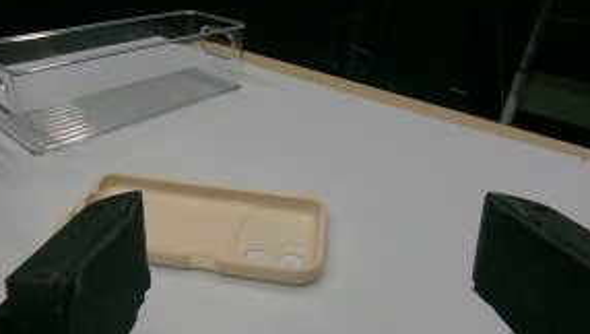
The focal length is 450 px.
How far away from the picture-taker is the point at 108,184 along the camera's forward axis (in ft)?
1.077

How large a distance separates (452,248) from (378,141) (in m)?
0.158

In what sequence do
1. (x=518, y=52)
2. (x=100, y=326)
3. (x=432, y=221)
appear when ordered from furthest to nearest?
(x=518, y=52) → (x=432, y=221) → (x=100, y=326)

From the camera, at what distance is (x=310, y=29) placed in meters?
1.815

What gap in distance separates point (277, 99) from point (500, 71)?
157.1 cm

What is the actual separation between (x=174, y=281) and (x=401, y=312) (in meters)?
0.129

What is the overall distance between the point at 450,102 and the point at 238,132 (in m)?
1.625

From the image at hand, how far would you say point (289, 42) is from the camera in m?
1.846

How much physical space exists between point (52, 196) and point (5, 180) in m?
0.049

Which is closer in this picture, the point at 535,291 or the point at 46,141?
the point at 535,291

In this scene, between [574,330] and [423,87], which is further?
[423,87]

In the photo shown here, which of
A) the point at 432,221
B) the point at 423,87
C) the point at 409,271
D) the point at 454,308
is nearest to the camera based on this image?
the point at 454,308

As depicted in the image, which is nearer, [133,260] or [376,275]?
[133,260]

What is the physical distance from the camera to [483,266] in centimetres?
9.3

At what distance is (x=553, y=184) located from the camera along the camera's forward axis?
0.382 meters

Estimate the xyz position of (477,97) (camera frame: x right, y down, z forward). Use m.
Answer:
(0.761, -0.287, 1.931)

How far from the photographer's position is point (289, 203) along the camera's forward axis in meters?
0.322

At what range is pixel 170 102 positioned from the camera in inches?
18.17

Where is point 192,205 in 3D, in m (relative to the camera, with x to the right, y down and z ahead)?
(-0.074, 0.028, 0.319)

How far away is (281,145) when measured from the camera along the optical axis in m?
0.412

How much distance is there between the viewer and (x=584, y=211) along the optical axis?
1.146 ft

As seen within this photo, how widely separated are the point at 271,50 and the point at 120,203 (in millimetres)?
1843

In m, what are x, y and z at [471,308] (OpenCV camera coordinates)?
(0.099, 0.080, 0.254)
